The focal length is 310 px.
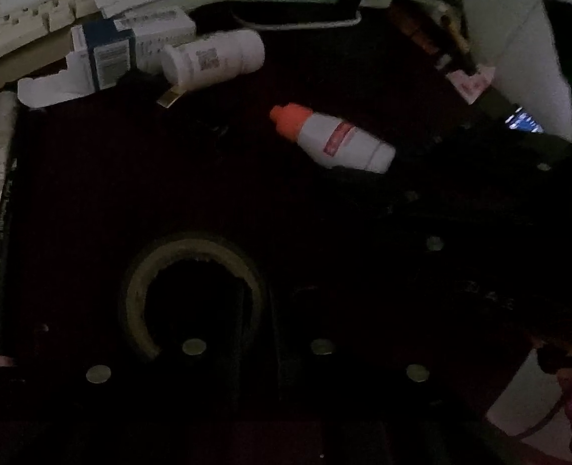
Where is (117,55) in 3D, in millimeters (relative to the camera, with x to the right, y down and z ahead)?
(-92, -99, 133)

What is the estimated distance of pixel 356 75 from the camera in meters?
0.195

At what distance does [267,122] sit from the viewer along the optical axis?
161mm

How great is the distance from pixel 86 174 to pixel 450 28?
299 millimetres

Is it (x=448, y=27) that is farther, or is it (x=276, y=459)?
(x=448, y=27)

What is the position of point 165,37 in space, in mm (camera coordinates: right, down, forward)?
(-67, -112, 142)

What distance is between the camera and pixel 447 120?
0.684ft

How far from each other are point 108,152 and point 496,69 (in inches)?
15.24

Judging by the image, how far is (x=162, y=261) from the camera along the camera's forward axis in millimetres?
109

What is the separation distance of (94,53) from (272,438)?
0.677ft

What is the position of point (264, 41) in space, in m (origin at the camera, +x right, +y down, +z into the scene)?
(-0.012, -0.138, 0.192)

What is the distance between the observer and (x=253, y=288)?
113mm

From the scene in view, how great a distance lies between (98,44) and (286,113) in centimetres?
11.2

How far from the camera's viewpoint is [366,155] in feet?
0.460

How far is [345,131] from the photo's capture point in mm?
144

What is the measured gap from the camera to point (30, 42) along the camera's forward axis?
0.139 m

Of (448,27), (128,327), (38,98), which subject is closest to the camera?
(128,327)

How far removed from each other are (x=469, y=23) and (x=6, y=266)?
18.16 inches

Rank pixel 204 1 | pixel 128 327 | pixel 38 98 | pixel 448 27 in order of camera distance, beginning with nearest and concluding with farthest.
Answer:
pixel 128 327, pixel 38 98, pixel 204 1, pixel 448 27

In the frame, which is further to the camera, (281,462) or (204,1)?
(204,1)

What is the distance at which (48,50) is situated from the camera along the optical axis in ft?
0.476

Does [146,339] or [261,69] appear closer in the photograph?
[146,339]
